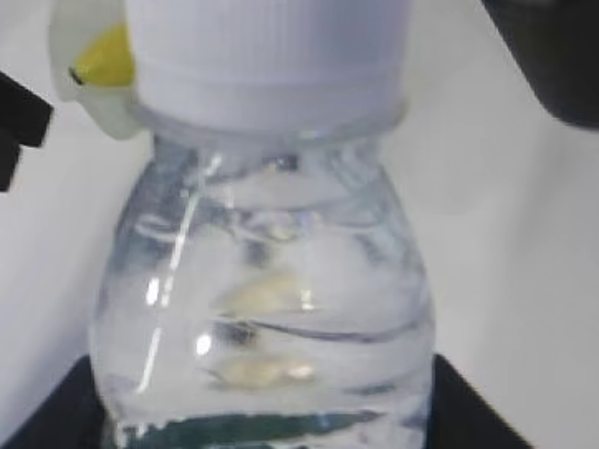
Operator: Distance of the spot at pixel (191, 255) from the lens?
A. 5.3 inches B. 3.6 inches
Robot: B
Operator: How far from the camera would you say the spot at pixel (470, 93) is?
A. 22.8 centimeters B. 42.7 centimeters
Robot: B
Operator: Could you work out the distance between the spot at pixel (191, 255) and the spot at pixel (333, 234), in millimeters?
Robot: 16 millimeters
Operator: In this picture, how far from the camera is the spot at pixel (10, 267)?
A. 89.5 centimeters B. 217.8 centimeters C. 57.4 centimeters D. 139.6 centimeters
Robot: C
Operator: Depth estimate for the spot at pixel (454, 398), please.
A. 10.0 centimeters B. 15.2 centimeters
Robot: A
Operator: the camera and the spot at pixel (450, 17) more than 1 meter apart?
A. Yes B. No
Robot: B
